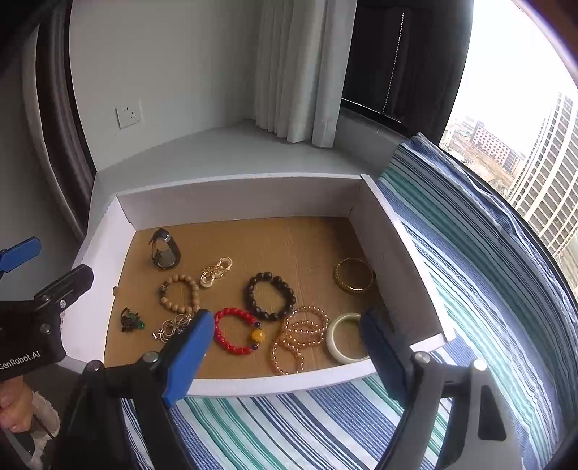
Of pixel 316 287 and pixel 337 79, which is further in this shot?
pixel 337 79

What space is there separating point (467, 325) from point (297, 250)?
0.37 meters

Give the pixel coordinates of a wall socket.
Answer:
(128, 112)

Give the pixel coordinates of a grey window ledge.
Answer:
(235, 155)

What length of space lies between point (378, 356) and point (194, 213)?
0.39m

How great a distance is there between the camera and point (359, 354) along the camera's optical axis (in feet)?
0.88

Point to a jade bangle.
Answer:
(344, 340)

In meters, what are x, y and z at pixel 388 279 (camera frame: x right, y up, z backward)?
(0.157, -0.045, -0.312)

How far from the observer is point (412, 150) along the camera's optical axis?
47.4cm

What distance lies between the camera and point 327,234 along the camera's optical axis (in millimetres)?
411

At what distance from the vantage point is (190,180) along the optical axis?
0.34m

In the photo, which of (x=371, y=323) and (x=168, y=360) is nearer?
(x=168, y=360)

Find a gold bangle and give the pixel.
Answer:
(354, 276)

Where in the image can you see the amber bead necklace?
[299,336]

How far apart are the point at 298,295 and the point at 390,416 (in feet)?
0.75

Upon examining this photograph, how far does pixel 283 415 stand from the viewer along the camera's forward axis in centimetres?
21.7

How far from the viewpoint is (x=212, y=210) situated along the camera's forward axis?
389 millimetres

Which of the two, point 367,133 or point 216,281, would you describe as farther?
point 367,133

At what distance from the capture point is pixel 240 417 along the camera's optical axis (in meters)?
0.21

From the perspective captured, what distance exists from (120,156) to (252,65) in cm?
60.6

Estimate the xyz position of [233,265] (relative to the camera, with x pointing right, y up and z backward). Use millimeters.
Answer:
(-85, -24, -352)

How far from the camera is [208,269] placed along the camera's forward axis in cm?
33.5
